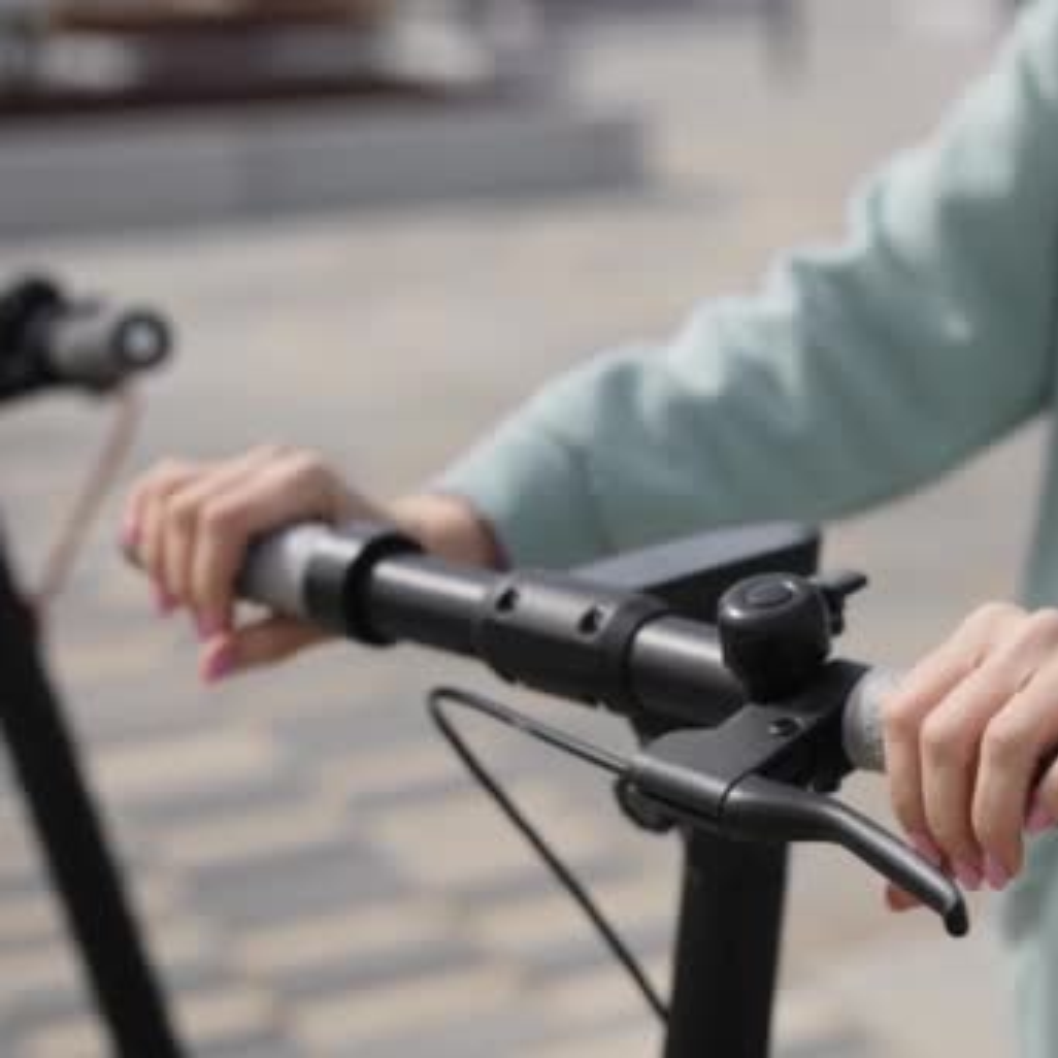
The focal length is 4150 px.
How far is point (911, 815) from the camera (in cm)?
124.4
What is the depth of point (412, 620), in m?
1.490
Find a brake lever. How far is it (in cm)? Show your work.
Location: (849, 833)
Edges: (734, 787), (963, 901)
Size in the image = √((963 − 734)² + (901 − 787)²) = 256 px
Physical size ≈ 7.5 cm
Depth = focal length × physical size / size in the image = 4150 × 7.5 / 256 = 121.6 cm
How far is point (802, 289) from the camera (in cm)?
180.3
